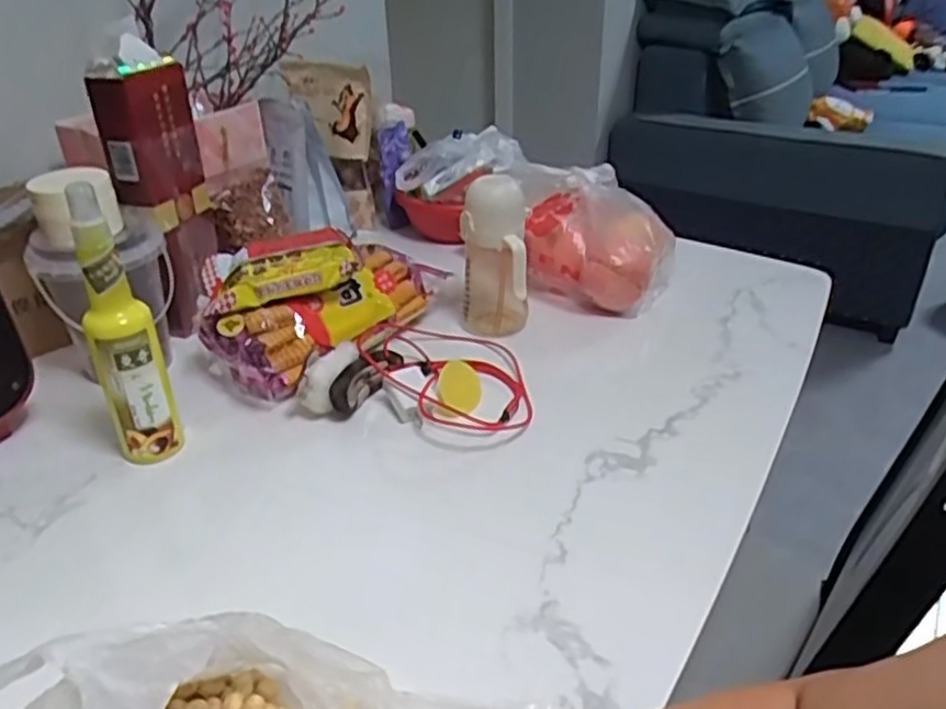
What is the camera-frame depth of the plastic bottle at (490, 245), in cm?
81.9
